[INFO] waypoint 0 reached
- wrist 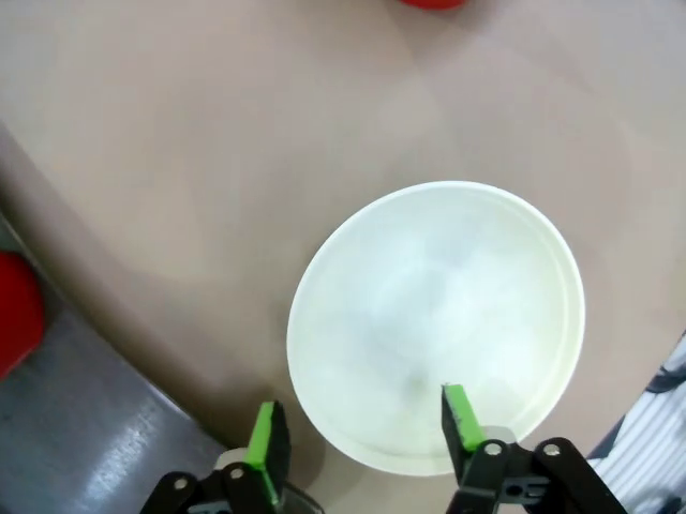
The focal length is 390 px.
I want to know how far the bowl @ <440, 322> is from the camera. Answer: 0.142 m
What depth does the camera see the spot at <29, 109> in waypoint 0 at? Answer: 0.132 m
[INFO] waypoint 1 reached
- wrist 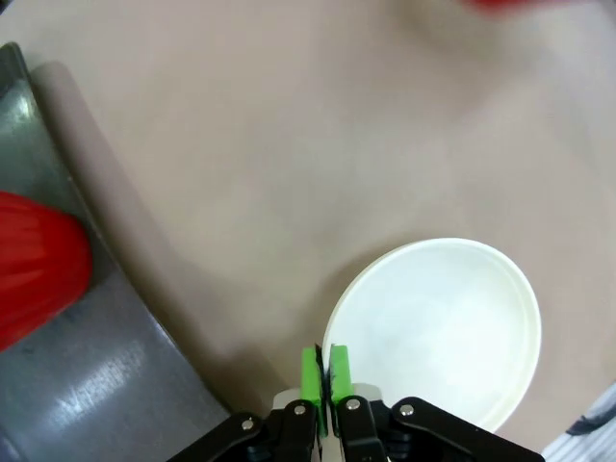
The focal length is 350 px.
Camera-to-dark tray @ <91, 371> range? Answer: 0.169 m
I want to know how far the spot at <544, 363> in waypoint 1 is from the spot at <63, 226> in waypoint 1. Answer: 0.316 m
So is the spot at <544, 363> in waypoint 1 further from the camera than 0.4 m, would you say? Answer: Nope
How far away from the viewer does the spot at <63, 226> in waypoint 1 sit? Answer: 0.141 m
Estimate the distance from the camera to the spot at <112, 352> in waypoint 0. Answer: 0.148 m
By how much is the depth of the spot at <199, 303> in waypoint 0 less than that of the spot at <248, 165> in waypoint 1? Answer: 0.025 m
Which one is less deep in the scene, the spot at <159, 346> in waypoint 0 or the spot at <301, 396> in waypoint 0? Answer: The spot at <301, 396> in waypoint 0
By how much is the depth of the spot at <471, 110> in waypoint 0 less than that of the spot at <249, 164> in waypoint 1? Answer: 0.025 m
